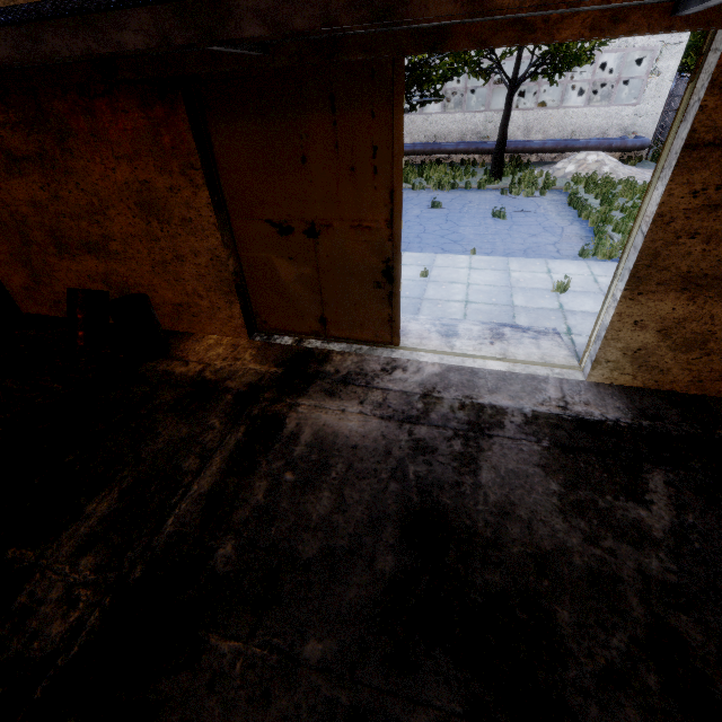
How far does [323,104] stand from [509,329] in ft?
16.4

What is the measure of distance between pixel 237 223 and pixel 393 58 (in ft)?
10.2

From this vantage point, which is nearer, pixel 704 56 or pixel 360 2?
pixel 360 2

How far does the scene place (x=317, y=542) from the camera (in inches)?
141

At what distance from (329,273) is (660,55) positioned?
82.0 feet

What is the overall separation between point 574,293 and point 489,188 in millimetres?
11231

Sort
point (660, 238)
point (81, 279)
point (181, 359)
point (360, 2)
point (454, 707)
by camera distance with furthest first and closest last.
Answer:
point (81, 279) → point (181, 359) → point (660, 238) → point (454, 707) → point (360, 2)

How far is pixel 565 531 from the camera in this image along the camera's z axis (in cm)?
354

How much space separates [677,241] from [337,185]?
4.08m

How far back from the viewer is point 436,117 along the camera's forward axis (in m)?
22.7

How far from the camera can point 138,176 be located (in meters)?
5.33

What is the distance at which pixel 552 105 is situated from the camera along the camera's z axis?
21.7 metres

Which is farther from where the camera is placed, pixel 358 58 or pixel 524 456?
pixel 524 456

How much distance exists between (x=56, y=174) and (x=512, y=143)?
73.3 ft

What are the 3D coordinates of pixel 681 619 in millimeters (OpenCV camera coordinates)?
(2594, 2093, 2918)

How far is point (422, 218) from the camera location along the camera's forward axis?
45.5 ft

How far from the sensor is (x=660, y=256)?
13.6 feet

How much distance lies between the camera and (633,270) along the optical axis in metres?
4.29

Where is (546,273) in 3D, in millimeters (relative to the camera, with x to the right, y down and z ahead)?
(4779, -2252, 9297)

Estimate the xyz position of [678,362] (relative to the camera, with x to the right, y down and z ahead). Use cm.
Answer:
(421, 2, 478)

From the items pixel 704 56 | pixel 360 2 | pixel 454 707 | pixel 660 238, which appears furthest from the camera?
pixel 660 238

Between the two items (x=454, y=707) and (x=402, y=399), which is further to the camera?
(x=402, y=399)

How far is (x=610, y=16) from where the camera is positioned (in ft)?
9.59
